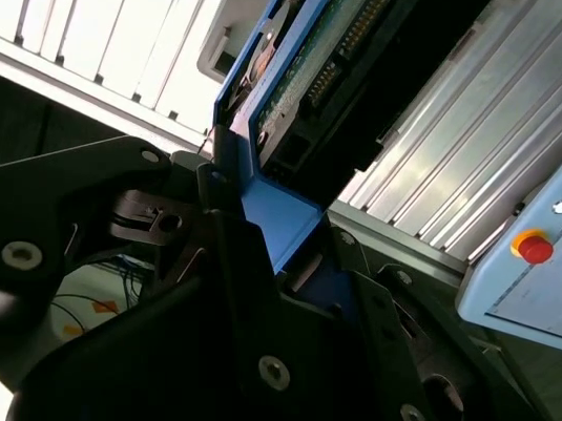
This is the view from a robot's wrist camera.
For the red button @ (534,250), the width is 0.028 m.
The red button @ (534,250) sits 0.429 m from the camera.
